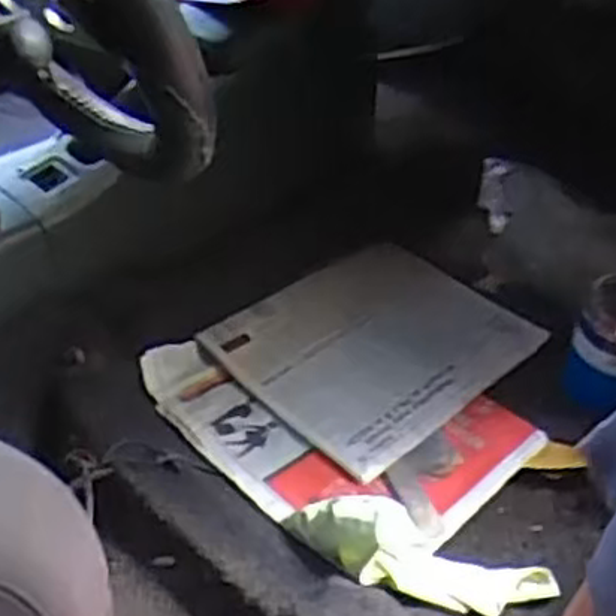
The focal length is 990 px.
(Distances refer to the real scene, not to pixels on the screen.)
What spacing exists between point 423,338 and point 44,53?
88.5cm

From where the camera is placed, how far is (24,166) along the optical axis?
1.129 m

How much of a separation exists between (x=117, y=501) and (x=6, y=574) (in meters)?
0.729

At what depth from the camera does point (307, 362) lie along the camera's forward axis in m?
1.151

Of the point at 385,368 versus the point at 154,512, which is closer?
the point at 154,512

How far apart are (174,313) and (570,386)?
18.33 inches

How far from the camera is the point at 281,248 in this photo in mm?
1294

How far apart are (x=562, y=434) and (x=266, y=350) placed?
1.153 ft

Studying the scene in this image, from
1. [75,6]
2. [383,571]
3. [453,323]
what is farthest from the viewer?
[453,323]

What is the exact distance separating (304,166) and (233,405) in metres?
0.328

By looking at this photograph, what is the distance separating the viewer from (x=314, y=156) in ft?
4.092

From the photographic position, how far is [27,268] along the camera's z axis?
1.024 metres

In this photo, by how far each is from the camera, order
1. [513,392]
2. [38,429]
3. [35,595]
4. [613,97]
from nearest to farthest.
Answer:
[35,595], [38,429], [513,392], [613,97]

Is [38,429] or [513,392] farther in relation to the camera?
[513,392]

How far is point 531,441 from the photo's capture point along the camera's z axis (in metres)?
1.066

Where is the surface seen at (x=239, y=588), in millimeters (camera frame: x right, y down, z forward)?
(-61, 251, 889)

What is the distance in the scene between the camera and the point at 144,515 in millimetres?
962

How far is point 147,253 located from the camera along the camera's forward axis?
1.153m

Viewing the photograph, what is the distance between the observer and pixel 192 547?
0.931m

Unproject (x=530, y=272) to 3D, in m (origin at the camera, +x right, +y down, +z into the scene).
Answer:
(0.296, -0.047, 1.309)

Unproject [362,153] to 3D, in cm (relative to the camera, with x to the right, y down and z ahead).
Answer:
(7.3, -20.6, 131.7)

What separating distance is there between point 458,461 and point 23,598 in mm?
832

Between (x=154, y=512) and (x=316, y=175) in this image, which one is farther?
(x=316, y=175)
